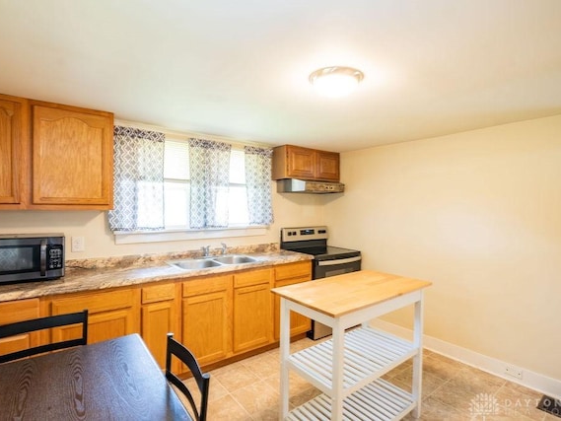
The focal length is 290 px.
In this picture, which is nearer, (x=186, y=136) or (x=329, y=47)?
(x=329, y=47)

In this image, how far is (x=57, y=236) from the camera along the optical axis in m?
2.05

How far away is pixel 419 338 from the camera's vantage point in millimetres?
2148

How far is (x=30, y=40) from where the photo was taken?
1.31 m

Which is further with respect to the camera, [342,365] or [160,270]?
[160,270]

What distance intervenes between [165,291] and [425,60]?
235 centimetres

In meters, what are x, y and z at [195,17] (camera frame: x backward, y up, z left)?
(-1.17, 0.78, 0.35)

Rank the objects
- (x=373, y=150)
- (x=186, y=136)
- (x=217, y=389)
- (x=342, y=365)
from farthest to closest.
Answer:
1. (x=373, y=150)
2. (x=186, y=136)
3. (x=217, y=389)
4. (x=342, y=365)

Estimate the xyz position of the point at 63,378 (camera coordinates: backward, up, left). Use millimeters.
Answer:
(-1115, -662, 858)

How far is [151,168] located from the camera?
2.74 m

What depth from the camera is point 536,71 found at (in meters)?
1.66

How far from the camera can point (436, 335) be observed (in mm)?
3098

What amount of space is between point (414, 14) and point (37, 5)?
4.79 feet

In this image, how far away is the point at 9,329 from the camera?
1324mm

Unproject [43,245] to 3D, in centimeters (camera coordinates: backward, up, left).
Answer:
(-195, -25, 164)

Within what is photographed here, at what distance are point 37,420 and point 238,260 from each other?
92.3 inches

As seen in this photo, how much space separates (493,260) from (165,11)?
3.13 meters

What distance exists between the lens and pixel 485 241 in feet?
9.10

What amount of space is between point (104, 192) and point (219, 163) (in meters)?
1.23

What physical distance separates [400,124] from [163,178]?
7.54 feet

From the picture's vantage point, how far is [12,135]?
1935 mm

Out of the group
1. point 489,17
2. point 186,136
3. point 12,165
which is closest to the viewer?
point 489,17
